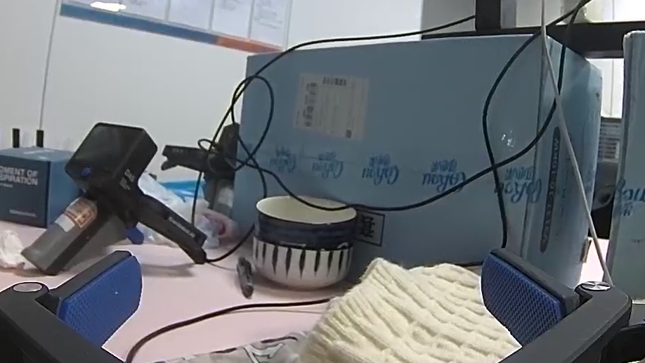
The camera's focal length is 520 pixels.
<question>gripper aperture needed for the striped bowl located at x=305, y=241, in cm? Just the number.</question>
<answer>10.7</answer>
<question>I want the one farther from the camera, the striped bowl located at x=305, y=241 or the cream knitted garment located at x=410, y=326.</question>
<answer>striped bowl</answer>
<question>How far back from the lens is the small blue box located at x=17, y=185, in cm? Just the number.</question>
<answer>61.5</answer>
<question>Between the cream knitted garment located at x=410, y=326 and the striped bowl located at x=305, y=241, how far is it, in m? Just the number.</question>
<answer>0.229</answer>
